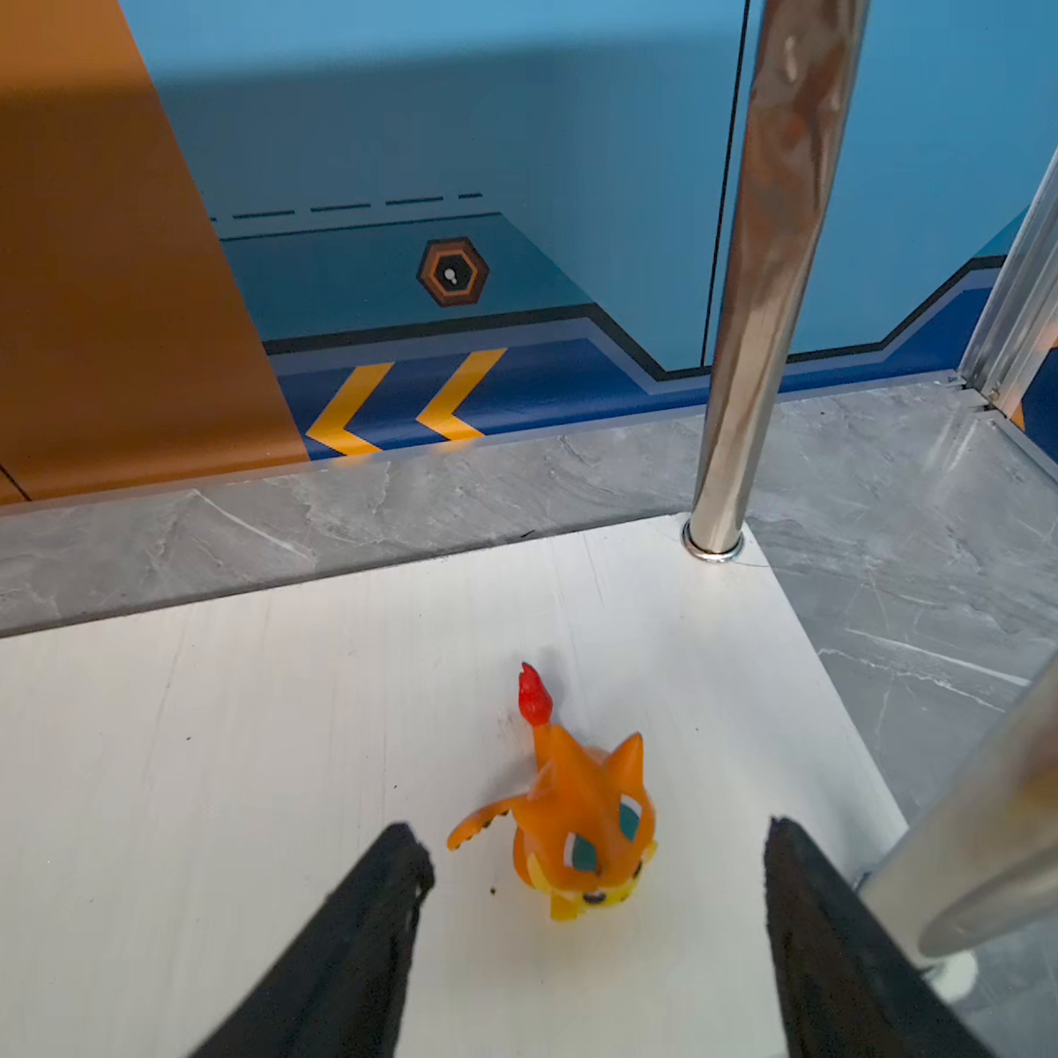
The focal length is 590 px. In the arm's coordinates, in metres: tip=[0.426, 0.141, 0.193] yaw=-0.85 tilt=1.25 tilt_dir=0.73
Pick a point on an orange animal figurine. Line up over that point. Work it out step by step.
Orange animal figurine: pixel (582, 825)
Going straight down, the gripper lands at: (599, 987)
Offset right in the picture ≈ -0.003 m
Offset up in the picture ≈ 0.024 m
Picture right, in the arm's axes = (cos(yaw), sin(yaw)) = (cos(-0.85), sin(-0.85)) = (0.660, -0.751)
Picture up, in the arm's axes = (-sin(yaw), cos(yaw)) = (0.751, 0.660)
Move = offset right * picture right + offset up * picture up = -0.003 * (0.660, -0.751) + 0.024 * (0.751, 0.660) = (0.016, 0.018) m
Target = tip + move = (0.426, 0.141) + (0.016, 0.018) = (0.442, 0.159) m
Distance to move = sqrt(0.016^2 + 0.018^2) = 0.024 m
Lined up to begin with (within 0.02 m)? 0.024 >= 0.02, so no
